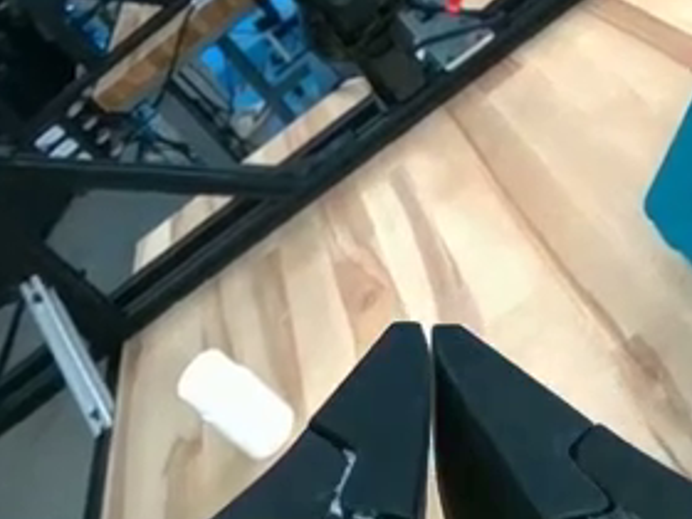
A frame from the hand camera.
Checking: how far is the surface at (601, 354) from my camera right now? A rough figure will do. 16 in
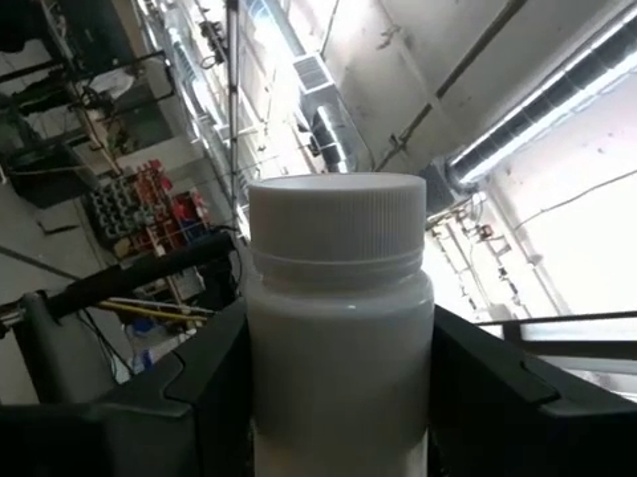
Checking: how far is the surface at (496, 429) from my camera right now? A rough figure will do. 3 in
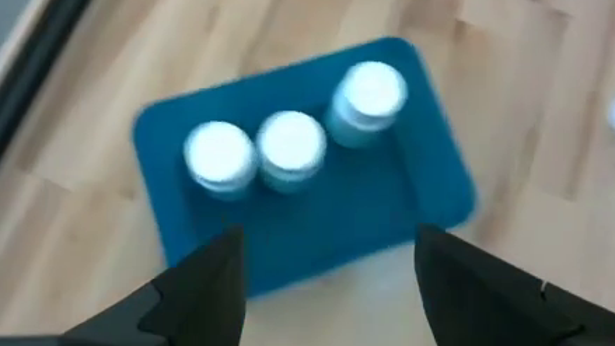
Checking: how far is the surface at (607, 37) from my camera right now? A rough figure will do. 15 in
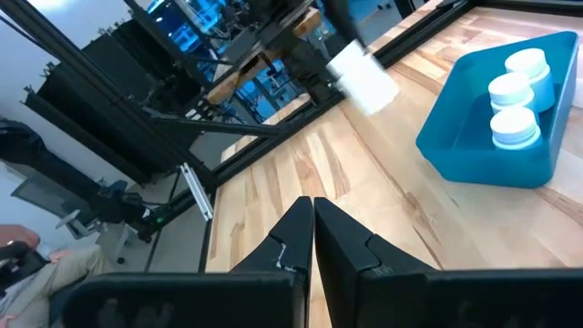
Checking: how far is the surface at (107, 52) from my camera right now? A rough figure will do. 133 in
